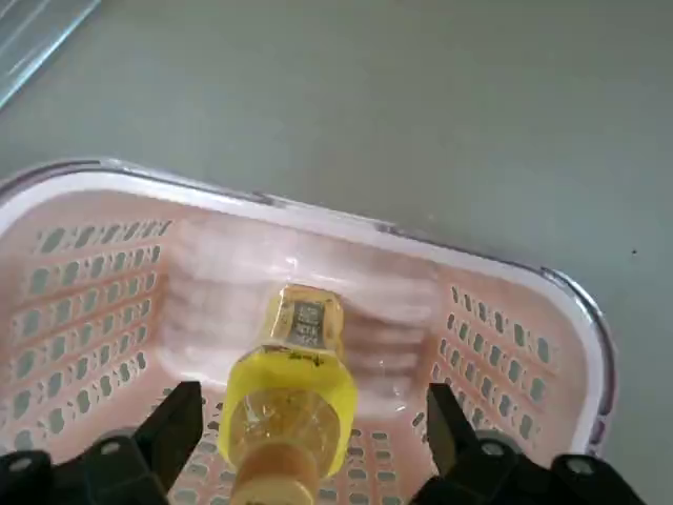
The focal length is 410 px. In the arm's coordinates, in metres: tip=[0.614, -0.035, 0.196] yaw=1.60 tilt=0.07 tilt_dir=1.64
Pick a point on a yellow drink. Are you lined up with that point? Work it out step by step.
Yellow drink: pixel (285, 404)
Where the gripper would land: (316, 357)
Offset right in the picture ~ -0.013 m
Offset up in the picture ~ -0.010 m
Picture right, in the arm's axes = (cos(yaw), sin(yaw)) = (cos(1.60), sin(1.60)) = (-0.029, 1.000)
Picture up, in the arm's axes = (-sin(yaw), cos(yaw)) = (-1.000, -0.029)
Move = offset right * picture right + offset up * picture up = -0.013 * (-0.029, 1.000) + (-0.010) * (-1.000, -0.029) = (0.010, -0.013) m
New position = tip + move = (0.614, -0.035) + (0.010, -0.013) = (0.624, -0.048) m
Length of the move = sqrt(0.010**2 + (-0.013)**2) = 0.016 m
Lined up (within 0.02 m)? 0.016 < 0.02, so yes
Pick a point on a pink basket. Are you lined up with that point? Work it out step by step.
Pink basket: pixel (504, 347)
Where the gripper would land: (316, 357)
Offset right in the picture ~ 0.115 m
Offset up in the picture ~ -0.017 m, ignoring height (the point only appears above the landing spot because of the viewpoint)
Picture right, in the arm's axes = (cos(yaw), sin(yaw)) = (cos(1.60), sin(1.60)) = (-0.029, 1.000)
Picture up, in the arm's axes = (-sin(yaw), cos(yaw)) = (-1.000, -0.029)
Move = offset right * picture right + offset up * picture up = 0.115 * (-0.029, 1.000) + (-0.017) * (-1.000, -0.029) = (0.014, 0.115) m
New position = tip + move = (0.614, -0.035) + (0.014, 0.115) = (0.628, 0.080) m
Length of the move = sqrt(0.014**2 + 0.115**2) = 0.116 m
Lined up (within 0.02 m)? 0.116 >= 0.02, so no
